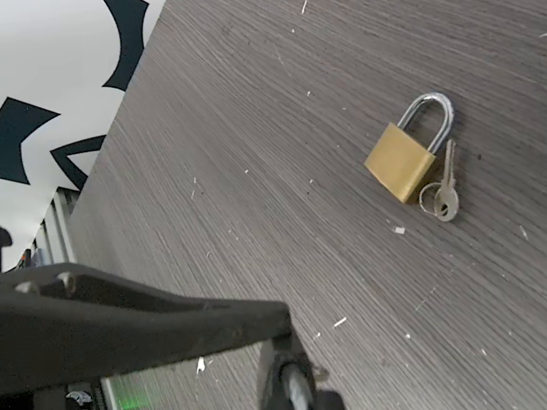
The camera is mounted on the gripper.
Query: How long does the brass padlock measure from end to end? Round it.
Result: 2 inches.
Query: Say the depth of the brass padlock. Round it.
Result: 10 inches.
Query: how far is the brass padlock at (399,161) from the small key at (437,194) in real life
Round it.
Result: 1 inch.
